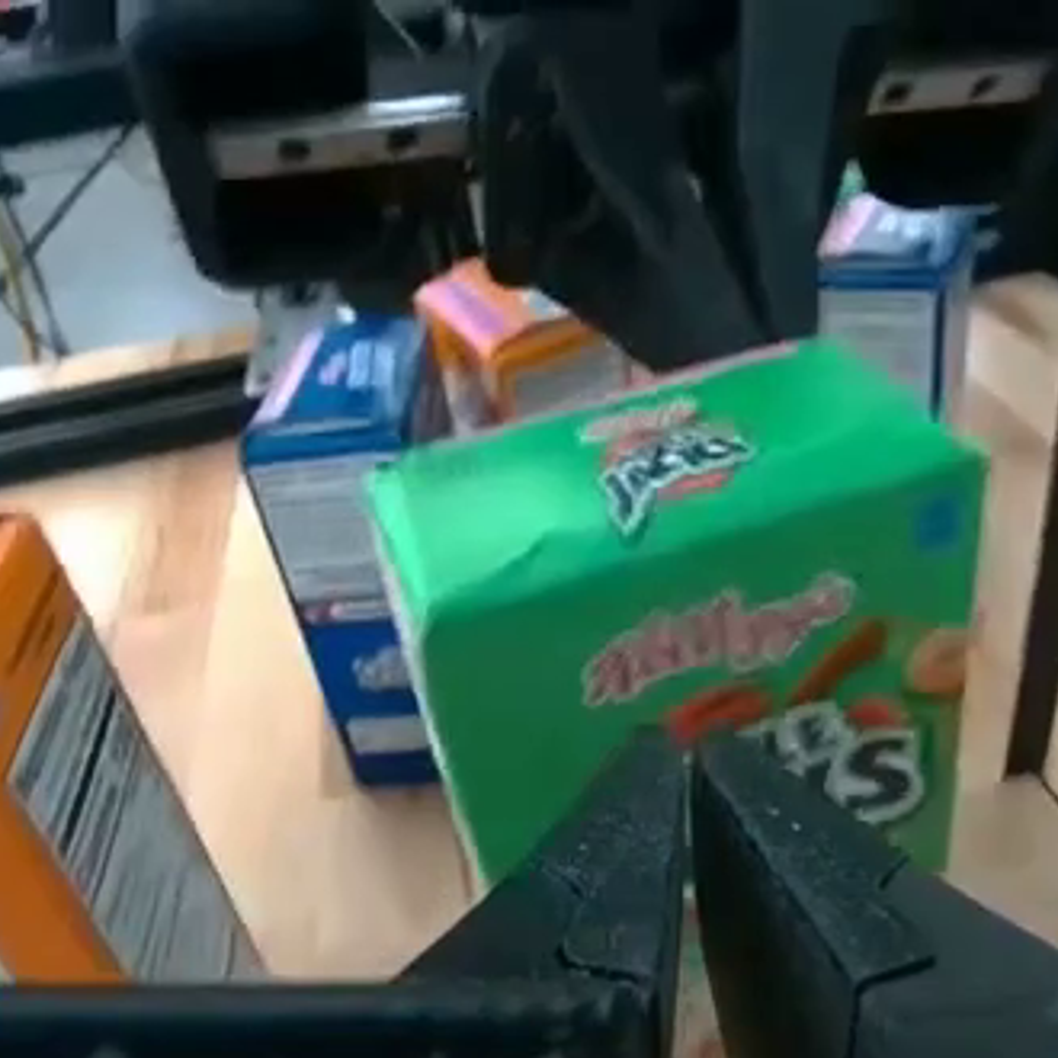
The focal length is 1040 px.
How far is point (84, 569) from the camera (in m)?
0.452
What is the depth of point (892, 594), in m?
0.130
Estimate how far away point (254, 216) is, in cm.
20.8
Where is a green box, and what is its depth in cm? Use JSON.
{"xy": [684, 559], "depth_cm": 11.7}
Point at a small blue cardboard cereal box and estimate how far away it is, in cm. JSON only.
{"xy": [357, 402], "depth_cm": 25.9}
